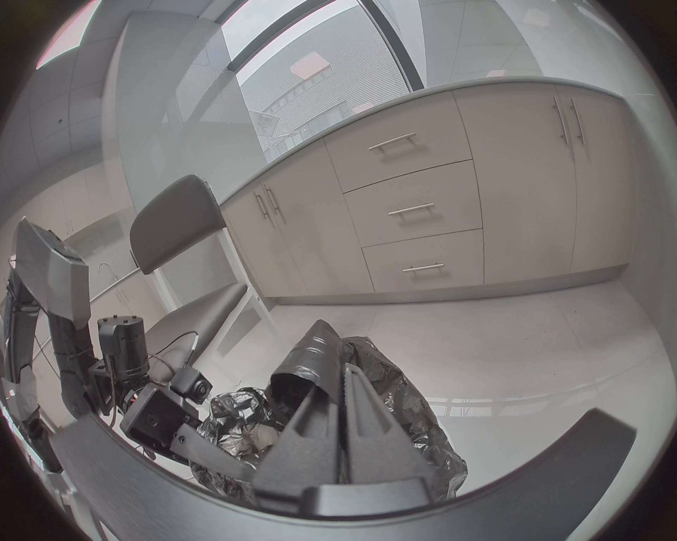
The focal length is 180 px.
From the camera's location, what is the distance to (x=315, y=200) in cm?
69.9

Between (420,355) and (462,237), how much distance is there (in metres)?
0.426

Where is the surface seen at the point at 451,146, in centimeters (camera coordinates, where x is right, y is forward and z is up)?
(33.5, 41.8, 36.8)

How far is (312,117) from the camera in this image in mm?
993

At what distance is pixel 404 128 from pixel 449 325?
703mm

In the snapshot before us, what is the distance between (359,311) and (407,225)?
50.0 centimetres

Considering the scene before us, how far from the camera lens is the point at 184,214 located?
41.8 cm

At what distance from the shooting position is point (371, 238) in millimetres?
688

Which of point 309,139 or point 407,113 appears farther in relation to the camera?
point 309,139

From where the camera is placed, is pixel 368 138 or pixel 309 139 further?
pixel 309 139

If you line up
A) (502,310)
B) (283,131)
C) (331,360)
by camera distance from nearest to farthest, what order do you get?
1. (331,360)
2. (502,310)
3. (283,131)

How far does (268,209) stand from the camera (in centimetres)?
81.9

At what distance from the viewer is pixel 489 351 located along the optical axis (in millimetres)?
452

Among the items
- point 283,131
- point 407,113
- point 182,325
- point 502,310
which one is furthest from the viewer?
point 283,131

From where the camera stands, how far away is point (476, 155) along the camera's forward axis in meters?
0.398

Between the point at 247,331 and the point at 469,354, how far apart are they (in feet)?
3.870

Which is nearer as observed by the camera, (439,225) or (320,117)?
(439,225)

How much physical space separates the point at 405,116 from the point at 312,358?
0.649 m

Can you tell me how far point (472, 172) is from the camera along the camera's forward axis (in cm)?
42.9

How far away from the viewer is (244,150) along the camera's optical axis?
3.610 feet

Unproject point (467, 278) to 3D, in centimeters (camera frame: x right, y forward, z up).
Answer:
(48.4, 59.5, -2.6)

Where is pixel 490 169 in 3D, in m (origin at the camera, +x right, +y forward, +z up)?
(0.452, 0.398, 0.302)

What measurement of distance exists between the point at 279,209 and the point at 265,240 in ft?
0.714
